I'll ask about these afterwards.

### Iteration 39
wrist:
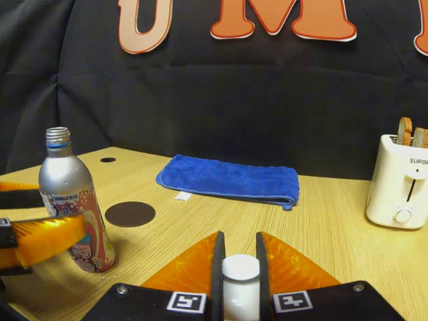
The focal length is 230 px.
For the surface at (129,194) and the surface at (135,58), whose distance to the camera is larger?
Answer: The surface at (135,58).
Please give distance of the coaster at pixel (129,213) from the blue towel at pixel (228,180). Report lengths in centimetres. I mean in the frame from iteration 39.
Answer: 23.8 cm.
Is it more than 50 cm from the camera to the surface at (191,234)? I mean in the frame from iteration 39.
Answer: No.

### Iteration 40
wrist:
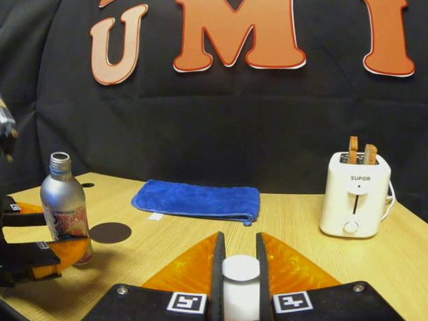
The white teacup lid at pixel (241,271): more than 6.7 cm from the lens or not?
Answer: Yes.
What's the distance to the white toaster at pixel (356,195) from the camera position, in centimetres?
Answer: 31.2 cm.
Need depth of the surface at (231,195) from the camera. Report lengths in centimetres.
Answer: 57.6 cm.
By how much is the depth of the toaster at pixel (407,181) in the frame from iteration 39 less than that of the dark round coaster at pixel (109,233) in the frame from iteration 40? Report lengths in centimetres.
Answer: 16.9 cm.
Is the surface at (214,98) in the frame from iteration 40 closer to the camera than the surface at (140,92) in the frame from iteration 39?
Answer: Yes.
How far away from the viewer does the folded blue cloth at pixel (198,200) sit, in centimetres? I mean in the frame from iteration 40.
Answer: 56.0 cm.
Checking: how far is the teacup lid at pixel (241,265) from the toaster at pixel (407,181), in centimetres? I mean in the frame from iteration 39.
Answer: 30.3 cm.
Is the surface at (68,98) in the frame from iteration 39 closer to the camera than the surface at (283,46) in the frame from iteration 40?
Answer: No.
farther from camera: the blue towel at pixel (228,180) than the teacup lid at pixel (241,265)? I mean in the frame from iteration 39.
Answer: Yes.
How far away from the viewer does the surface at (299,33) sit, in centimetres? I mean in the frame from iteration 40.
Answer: 41.7 cm.
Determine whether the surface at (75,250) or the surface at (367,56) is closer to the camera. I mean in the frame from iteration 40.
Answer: The surface at (75,250).
